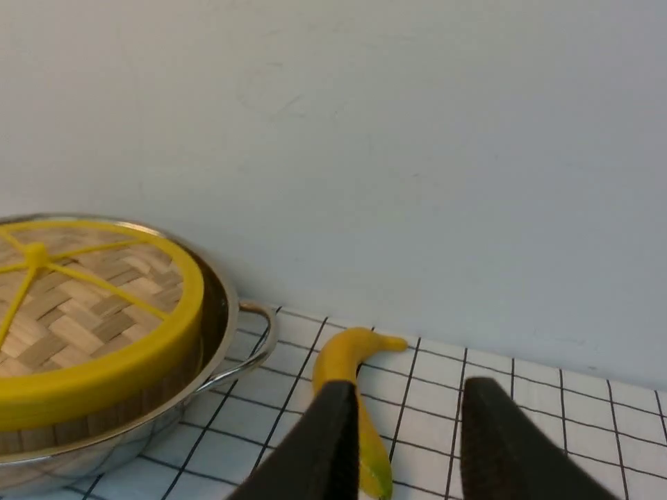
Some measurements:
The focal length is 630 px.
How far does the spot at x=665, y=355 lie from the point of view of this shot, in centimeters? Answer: ~58 centimeters
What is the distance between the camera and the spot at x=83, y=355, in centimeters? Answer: ~41 centimeters
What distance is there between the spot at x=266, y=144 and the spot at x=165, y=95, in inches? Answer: ~4 inches
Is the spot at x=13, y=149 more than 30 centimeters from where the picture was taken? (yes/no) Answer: yes
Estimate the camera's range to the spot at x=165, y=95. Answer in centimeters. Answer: ~56 centimeters
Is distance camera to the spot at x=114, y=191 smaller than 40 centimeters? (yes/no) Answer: no
